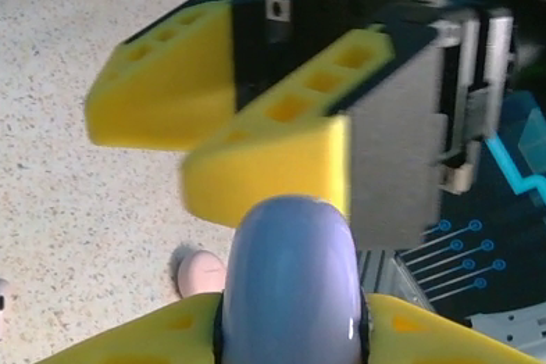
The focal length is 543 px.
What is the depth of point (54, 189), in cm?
37.2
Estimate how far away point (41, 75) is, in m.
0.408
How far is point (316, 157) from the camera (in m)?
0.118
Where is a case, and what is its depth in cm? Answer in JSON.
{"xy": [292, 328], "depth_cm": 7.1}
